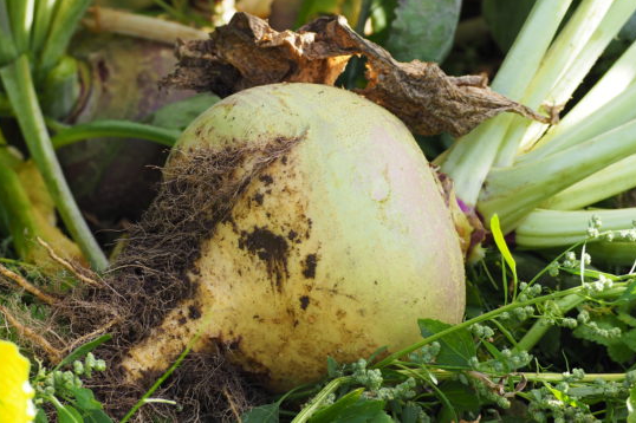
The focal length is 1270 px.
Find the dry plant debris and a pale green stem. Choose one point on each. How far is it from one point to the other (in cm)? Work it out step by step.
Dry plant debris: pixel (325, 63), depth ≈ 62.3 cm
Pale green stem: pixel (520, 67), depth ≈ 64.1 cm
Difference in the image plane ≈ 9.9 cm
Depth difference = 64.1 - 62.3 = 1.8 cm
Straight-line distance = sqrt(difference in the image plane^2 + depth difference^2) = sqrt(9.9^2 + 1.8^2) = 10.1 cm
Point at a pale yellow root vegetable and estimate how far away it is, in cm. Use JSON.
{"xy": [311, 240], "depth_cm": 55.4}
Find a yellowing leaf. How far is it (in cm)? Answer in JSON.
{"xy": [503, 243], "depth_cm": 52.3}
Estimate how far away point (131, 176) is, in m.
0.737
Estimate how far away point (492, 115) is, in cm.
61.1
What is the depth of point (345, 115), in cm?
58.3
